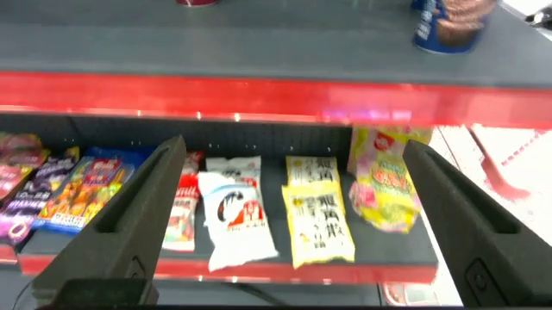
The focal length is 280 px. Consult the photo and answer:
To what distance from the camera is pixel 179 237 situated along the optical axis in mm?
487

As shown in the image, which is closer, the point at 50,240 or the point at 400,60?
the point at 400,60

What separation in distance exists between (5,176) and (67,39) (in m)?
0.466

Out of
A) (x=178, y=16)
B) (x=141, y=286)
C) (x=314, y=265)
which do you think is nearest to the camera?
(x=141, y=286)

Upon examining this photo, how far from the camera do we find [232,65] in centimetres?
24.5

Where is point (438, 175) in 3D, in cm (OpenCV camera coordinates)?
(5.9, 0.6, 10.1)

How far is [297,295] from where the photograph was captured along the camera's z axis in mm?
653

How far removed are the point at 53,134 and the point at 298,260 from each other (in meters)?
0.604

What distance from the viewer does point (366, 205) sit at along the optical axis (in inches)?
20.07

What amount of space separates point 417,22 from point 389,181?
23.7cm

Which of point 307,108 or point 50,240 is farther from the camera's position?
point 50,240

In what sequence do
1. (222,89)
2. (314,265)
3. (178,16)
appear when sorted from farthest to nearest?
(314,265) → (178,16) → (222,89)

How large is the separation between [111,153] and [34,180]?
16.2cm

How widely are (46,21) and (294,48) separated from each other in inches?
11.78

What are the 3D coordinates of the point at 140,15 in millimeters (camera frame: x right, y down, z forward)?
(-163, -172, 334)

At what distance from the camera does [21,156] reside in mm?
616

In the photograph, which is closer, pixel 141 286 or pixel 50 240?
pixel 141 286

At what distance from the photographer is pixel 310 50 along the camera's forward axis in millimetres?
269

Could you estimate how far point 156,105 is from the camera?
0.242 metres

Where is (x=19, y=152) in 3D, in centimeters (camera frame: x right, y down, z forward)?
(-57.3, -1.5, 62.1)

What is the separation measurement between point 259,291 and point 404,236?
1.154ft

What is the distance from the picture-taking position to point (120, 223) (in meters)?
0.082

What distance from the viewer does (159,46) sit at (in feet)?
0.894
